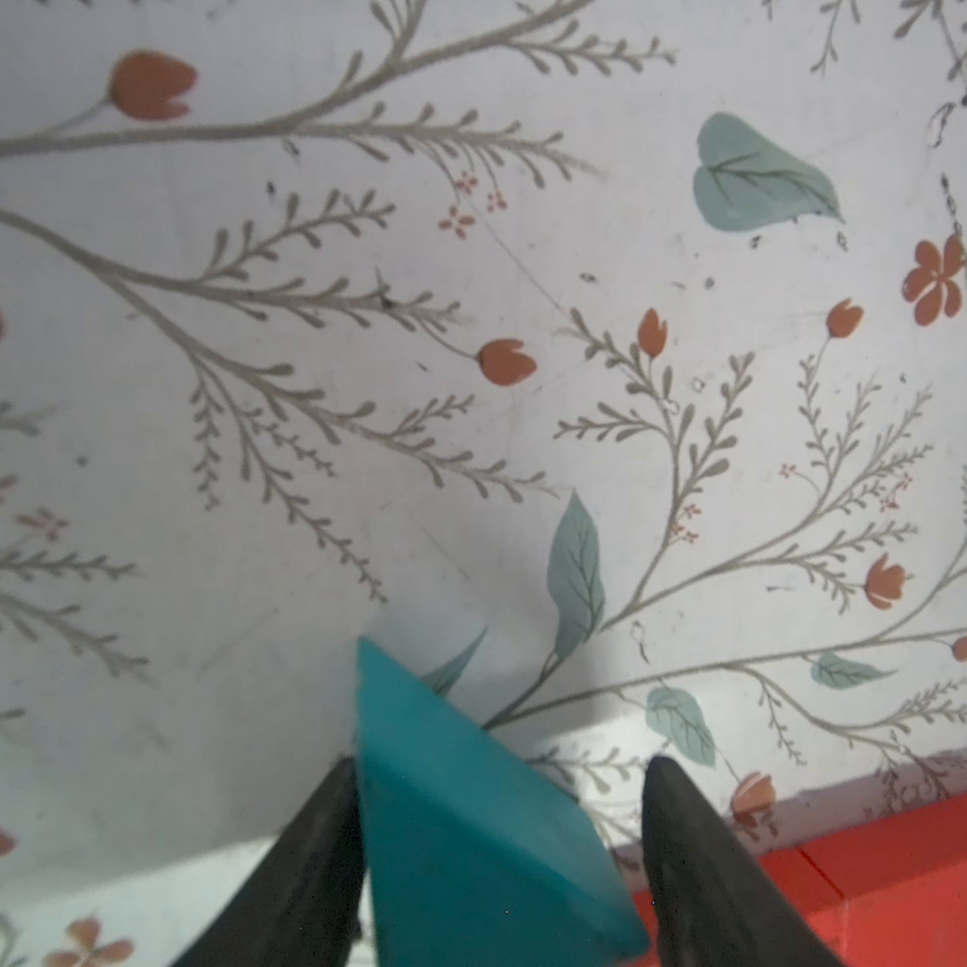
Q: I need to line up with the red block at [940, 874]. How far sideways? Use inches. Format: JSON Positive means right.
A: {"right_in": 3.6}
